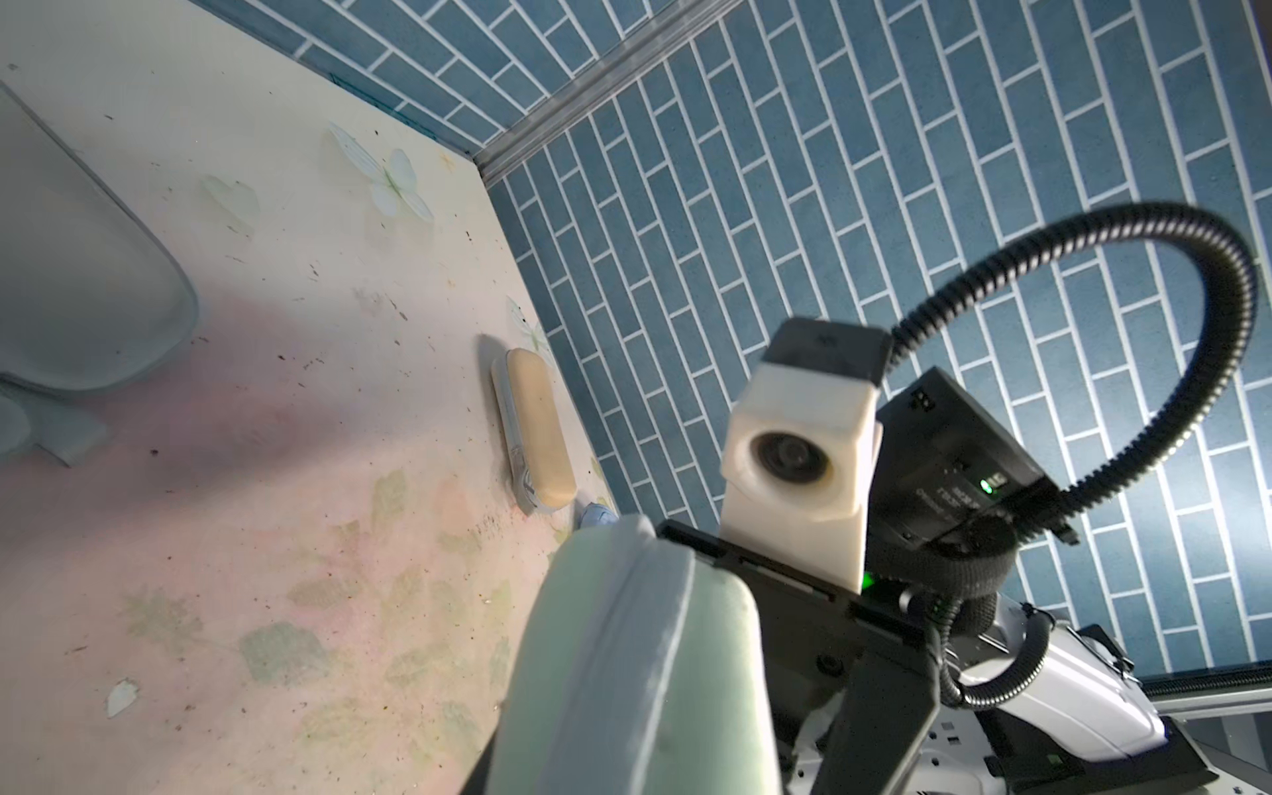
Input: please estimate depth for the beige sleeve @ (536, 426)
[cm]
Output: Roughly 47.1 cm
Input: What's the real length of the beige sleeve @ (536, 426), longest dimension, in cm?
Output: Roughly 16.8 cm
